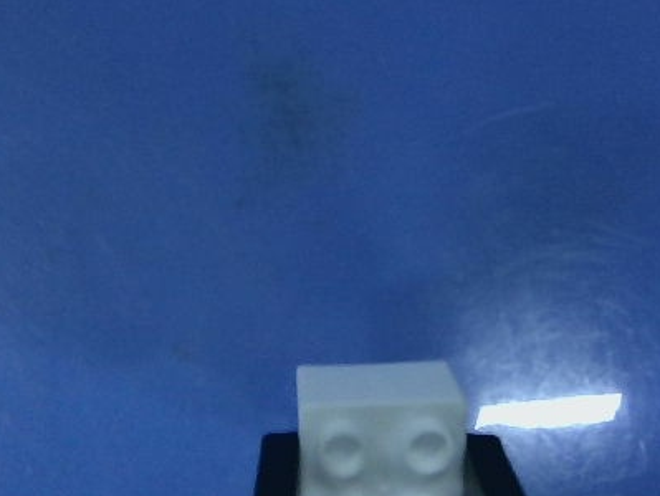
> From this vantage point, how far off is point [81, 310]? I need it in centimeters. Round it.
18 cm
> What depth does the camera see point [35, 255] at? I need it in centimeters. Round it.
18 cm
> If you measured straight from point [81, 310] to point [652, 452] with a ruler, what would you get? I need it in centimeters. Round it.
14 cm
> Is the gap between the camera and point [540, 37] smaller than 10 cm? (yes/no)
no
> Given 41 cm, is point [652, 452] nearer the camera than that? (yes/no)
yes
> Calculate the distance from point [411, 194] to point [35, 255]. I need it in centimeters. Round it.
9 cm
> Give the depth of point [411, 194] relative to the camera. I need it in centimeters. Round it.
18 cm
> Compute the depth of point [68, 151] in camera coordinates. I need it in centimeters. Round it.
17 cm
